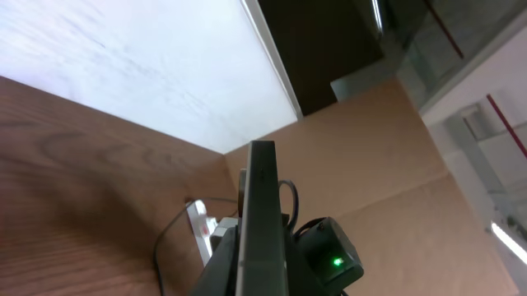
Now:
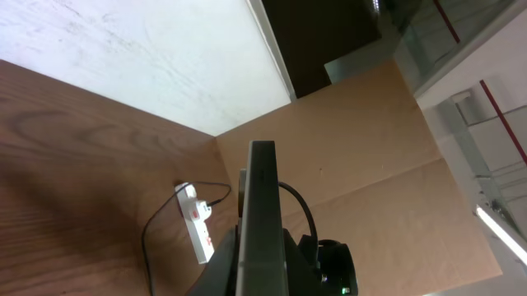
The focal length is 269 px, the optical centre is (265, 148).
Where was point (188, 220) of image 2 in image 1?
[199, 237]
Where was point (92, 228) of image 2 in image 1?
[109, 243]
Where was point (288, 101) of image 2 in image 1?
[295, 119]
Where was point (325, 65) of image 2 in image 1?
[331, 83]
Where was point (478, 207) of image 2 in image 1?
[492, 224]
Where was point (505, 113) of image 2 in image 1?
[514, 128]
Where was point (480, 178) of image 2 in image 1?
[493, 193]
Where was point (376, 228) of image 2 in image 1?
[386, 245]
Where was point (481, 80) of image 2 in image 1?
[488, 95]
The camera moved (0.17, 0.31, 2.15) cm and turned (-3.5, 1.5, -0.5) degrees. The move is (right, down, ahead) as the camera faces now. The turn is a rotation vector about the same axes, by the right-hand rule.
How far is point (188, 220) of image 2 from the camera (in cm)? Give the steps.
Match in image 1: (199, 237)
Lens distortion: small
With the camera's turn undone = (199, 237) rotated by (3.5, -1.5, 0.5) degrees = (192, 219)
Disparity in x = 192 - 188 = 4 px, too small to triangulate
Depth by eye ≈ 67.0 cm
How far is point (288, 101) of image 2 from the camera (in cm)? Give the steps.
Match in image 1: (295, 119)
Lens distortion: small
With the camera's turn undone = (295, 119) rotated by (3.5, -1.5, 0.5) degrees = (288, 103)
Disparity in y = 103 - 101 = 2 px, too small to triangulate
Depth by eye ≈ 105.9 cm
